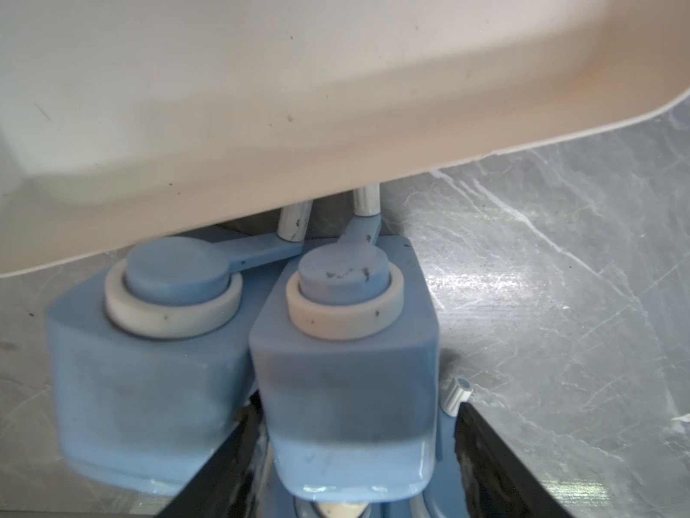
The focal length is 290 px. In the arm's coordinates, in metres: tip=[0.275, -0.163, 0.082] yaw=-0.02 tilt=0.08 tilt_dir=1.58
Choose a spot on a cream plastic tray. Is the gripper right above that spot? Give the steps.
Cream plastic tray: at (151, 117)
Spot straight below the gripper: (366, 419)
Gap right in the picture ≈ -0.091 m
Gap up in the picture ≈ 0.086 m
Picture right, in the arm's axes = (cos(yaw), sin(yaw)) = (cos(-0.02), sin(-0.02)) = (1.000, -0.020)
Picture up, in the arm's axes = (-sin(yaw), cos(yaw)) = (0.020, 1.000)
Move = gap right × picture right + gap up × picture up = -0.091 × (1.000, -0.020) + 0.086 × (0.020, 1.000) = (-0.089, 0.088) m
Goal = tip + move = (0.275, -0.163) + (-0.089, 0.088) = (0.186, -0.075) m
Distance to move = √((-0.089)² + 0.088²) = 0.125 m
Lined up (within 0.02 m)? 0.125 ≥ 0.02, so no
